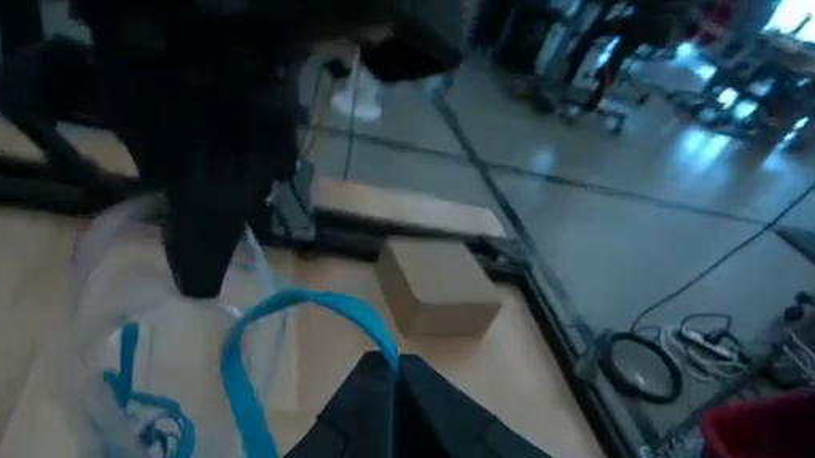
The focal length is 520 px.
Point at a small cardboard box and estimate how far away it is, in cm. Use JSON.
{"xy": [440, 293], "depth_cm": 54.1}
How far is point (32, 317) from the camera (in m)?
0.45
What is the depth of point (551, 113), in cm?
427.1
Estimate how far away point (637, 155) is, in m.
4.02
